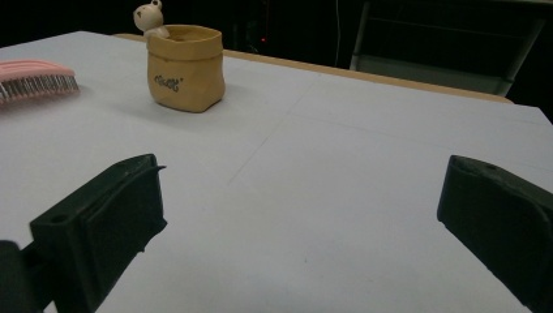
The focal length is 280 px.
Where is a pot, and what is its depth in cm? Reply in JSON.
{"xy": [185, 69], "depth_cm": 28.5}
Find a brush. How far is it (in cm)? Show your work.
Position in the image: (35, 74)
Opposite edges: (32, 60), (39, 97)
Apparent size = √((39 − 32)² + (97 − 60)²) = 38 px
Actual size ≈ 4.2 cm
Distance = focal length × actual size ÷ apparent size = 280 × 4.2 ÷ 38 = 30.9 cm
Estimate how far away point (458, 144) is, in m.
0.284
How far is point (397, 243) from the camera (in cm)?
18.1
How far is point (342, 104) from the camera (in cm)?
34.6
